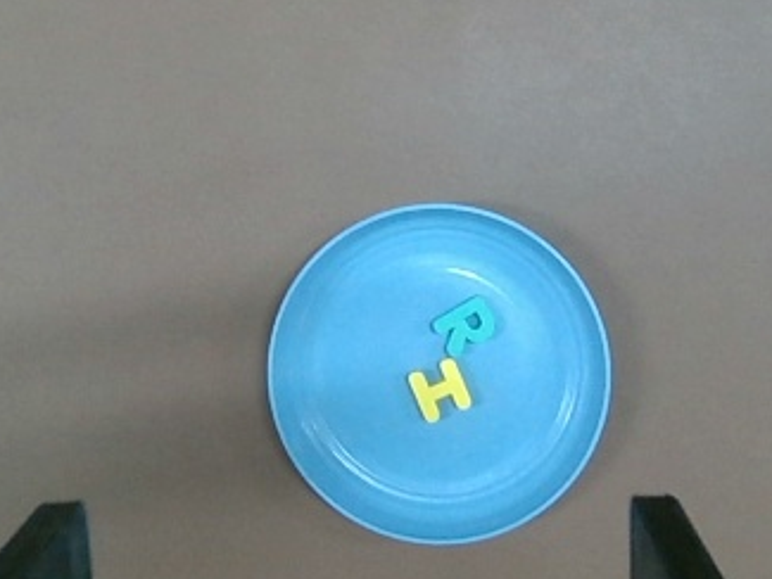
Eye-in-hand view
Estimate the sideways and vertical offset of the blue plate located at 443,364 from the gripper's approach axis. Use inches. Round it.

Right by 1 inch, then down by 4 inches

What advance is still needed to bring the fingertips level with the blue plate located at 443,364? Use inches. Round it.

Around 15 inches

